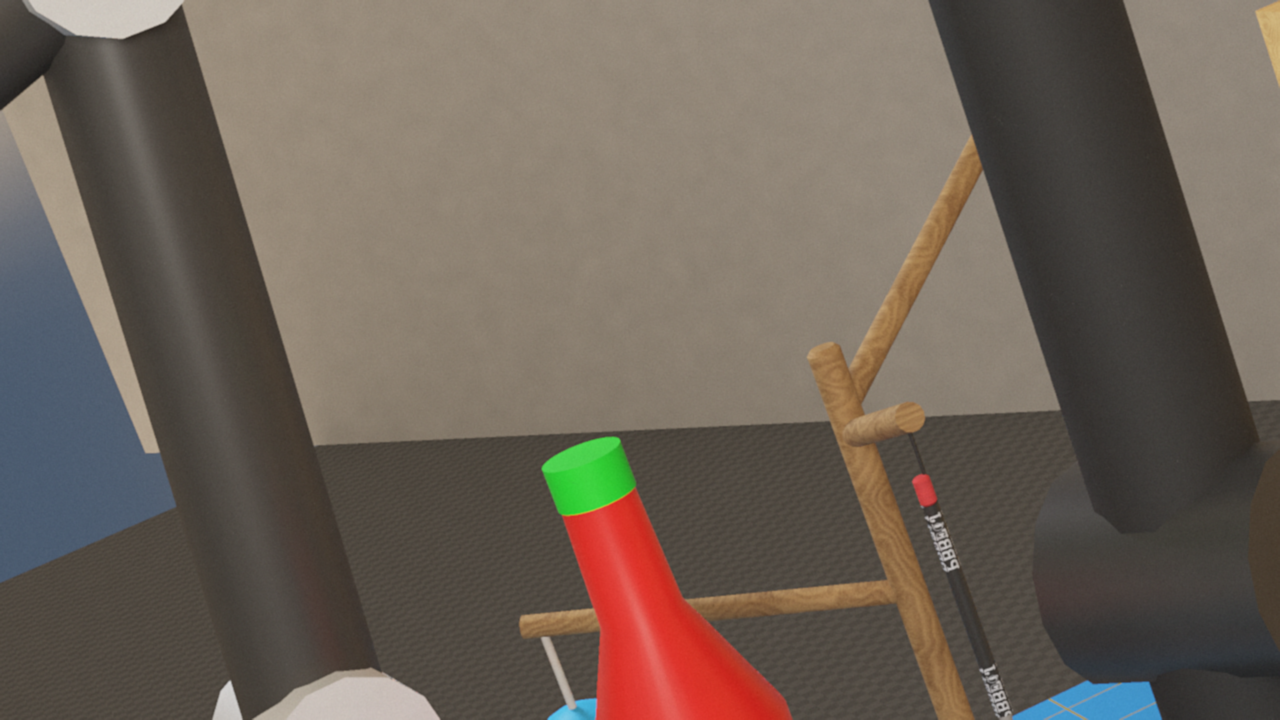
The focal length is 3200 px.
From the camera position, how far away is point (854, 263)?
463.7cm

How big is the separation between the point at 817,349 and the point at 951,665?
6.01 inches

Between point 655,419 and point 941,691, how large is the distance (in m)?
3.744

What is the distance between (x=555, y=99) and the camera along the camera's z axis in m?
4.972

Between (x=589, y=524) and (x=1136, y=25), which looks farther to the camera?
(x=1136, y=25)

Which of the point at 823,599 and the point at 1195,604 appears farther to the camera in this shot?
the point at 823,599

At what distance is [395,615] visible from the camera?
466.7 cm

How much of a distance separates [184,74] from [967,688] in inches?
97.26

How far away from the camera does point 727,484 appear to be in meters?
4.698

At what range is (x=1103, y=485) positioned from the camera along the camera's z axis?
3.821ft

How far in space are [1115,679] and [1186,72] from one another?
9.598 ft

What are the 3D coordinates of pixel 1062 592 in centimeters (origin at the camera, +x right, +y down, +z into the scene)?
(15.6, 8.6, 118.3)

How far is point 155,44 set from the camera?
121.4 centimetres

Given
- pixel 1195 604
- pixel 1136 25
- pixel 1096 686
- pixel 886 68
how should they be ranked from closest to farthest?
1. pixel 1195 604
2. pixel 1096 686
3. pixel 1136 25
4. pixel 886 68

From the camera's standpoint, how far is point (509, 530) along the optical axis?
4.883 m

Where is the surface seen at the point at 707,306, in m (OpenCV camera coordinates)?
(0.104, -0.082, 4.919)

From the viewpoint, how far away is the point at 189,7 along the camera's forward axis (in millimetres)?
5595

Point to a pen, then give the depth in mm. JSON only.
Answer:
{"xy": [963, 597], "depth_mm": 1298}
